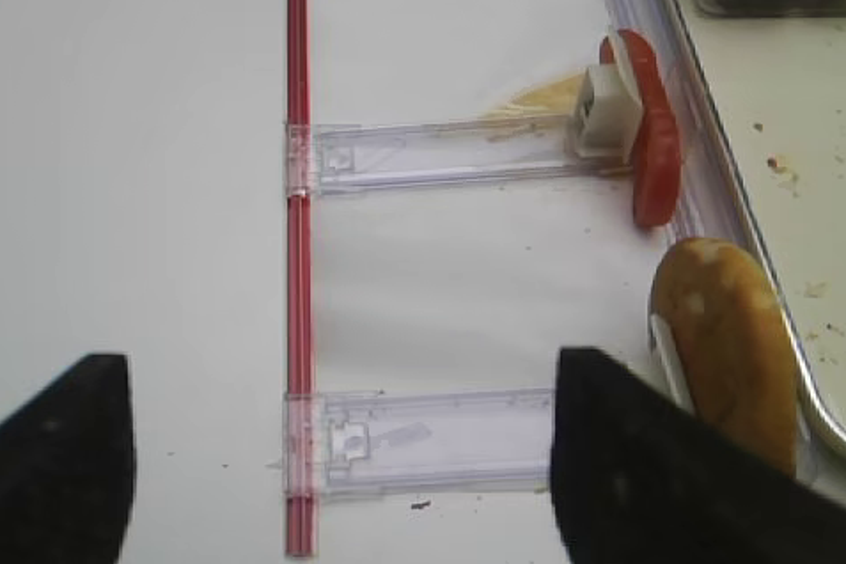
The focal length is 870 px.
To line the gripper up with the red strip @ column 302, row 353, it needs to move 0.013 m left.
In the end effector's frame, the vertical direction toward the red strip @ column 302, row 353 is down.
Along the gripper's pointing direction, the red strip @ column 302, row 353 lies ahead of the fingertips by 0.209 m.
